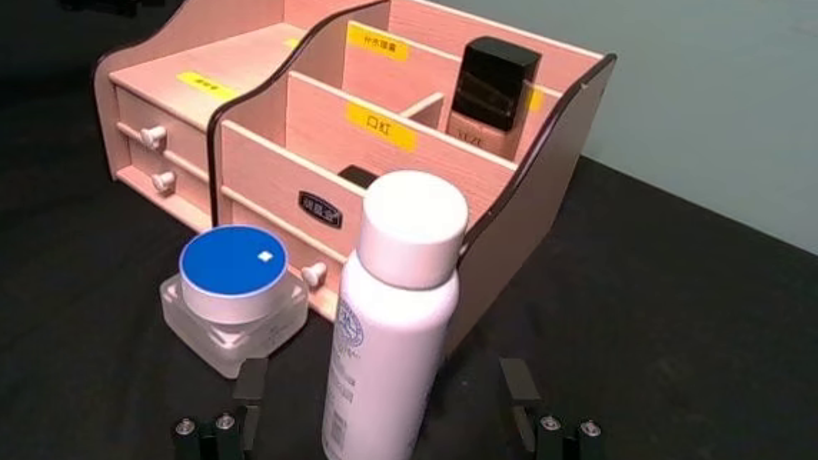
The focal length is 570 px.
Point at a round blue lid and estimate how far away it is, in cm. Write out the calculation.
Position in the image: (235, 259)
Opposite edges: (180, 261), (286, 261)
Size in pixels = 286 - 180 = 106 px
Physical size: about 5.2 cm
Depth = focal length * physical size / size in pixels = 570 * 5.2 / 106 = 28.0 cm
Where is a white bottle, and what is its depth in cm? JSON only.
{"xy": [399, 280], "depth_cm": 18.5}
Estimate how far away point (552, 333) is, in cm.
33.5
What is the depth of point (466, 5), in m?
0.557
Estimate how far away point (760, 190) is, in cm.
45.4
